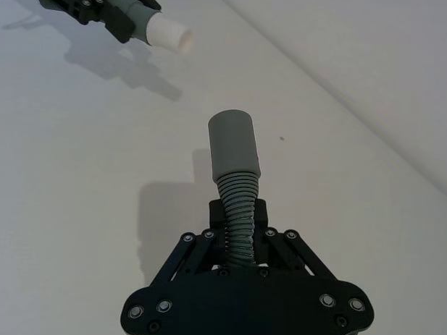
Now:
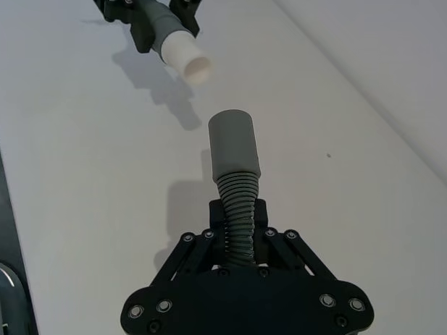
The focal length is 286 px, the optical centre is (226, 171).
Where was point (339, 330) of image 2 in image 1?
on the gripper
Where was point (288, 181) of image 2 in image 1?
hidden
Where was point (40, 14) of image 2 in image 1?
out of view
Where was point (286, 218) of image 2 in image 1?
hidden
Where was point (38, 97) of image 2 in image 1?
out of view
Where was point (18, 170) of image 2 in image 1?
out of view
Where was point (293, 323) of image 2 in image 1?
on the gripper
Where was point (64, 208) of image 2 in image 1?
out of view
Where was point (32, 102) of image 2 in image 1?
out of view
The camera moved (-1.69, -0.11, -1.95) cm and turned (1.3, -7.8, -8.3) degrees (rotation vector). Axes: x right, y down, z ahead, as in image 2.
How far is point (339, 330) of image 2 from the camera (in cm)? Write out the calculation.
Same point in image 1: it moves with the camera, so can't triangulate
Depth ≈ 9.5 cm
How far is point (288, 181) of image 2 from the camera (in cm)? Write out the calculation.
Same point in image 1: hidden, so can't triangulate
Depth ≈ 29.3 cm
